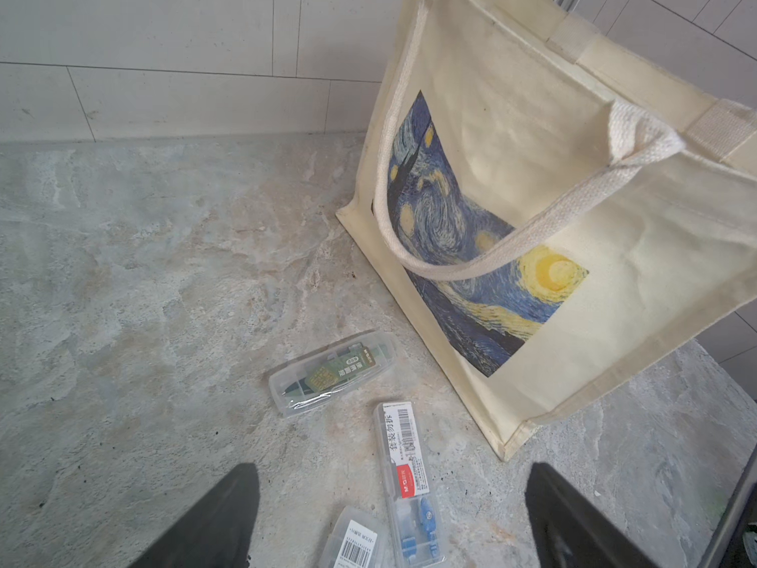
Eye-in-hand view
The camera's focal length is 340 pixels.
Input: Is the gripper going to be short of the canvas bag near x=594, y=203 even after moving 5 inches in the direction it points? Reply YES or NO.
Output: NO
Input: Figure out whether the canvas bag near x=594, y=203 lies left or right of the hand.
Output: right
